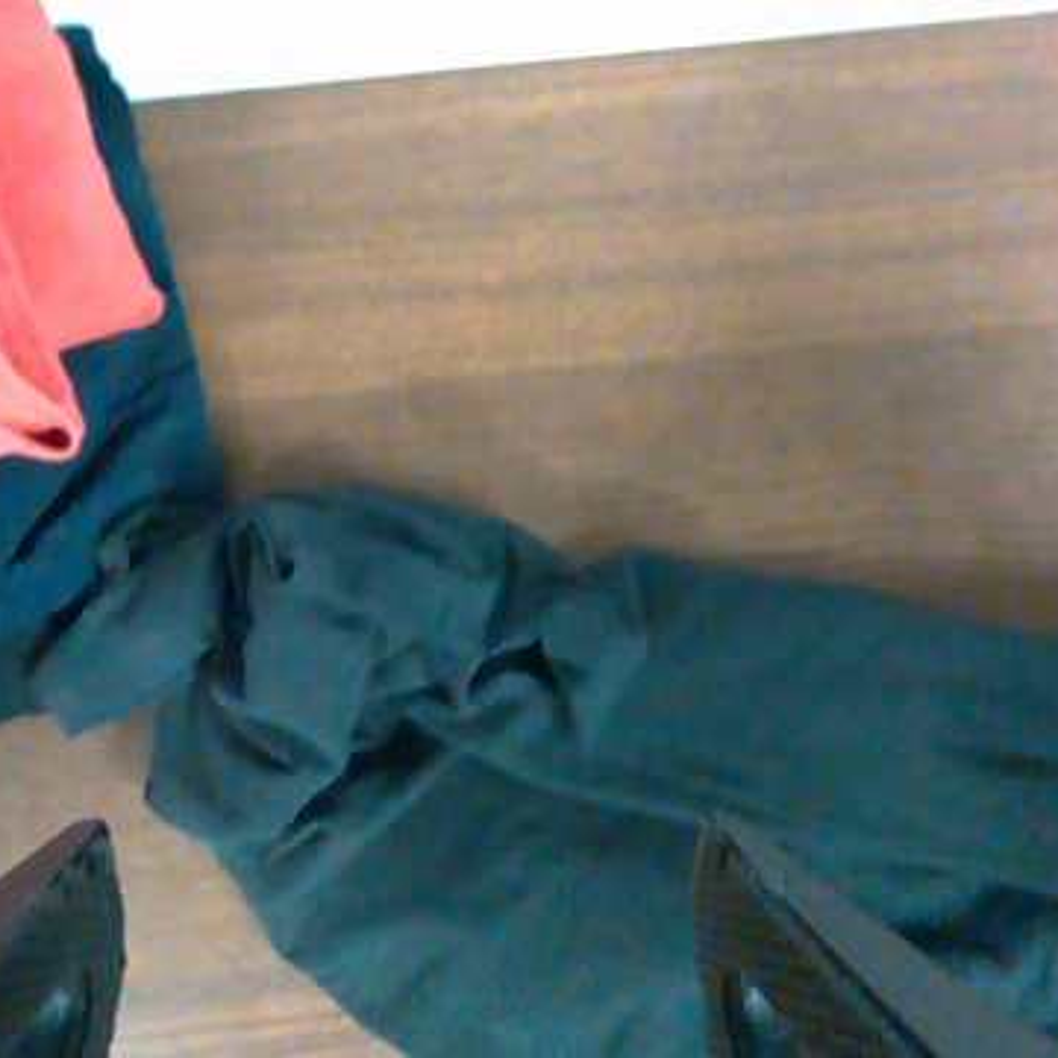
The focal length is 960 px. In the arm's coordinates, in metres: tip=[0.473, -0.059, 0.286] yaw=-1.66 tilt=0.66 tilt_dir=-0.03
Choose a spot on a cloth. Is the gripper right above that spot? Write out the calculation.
Cloth: pixel (465, 721)
Where the gripper would land: (439, 764)
Error right in the picture ≈ 0.010 m
Error up in the picture ≈ 0.016 m
Picture right, in the arm's axes = (cos(yaw), sin(yaw)) = (cos(-1.66), sin(-1.66)) = (-0.089, -0.996)
Picture up, in the arm's axes = (-sin(yaw), cos(yaw)) = (0.996, -0.089)
Move = error right × picture right + error up × picture up = 0.010 × (-0.089, -0.996) + 0.016 × (0.996, -0.089) = (0.015, -0.011) m
Target = tip + move = (0.473, -0.059) + (0.015, -0.011) = (0.488, -0.070) m
Distance to move = √(0.015² + (-0.011)²) = 0.019 m
Lined up (within 0.02 m)? 0.019 < 0.02, so yes
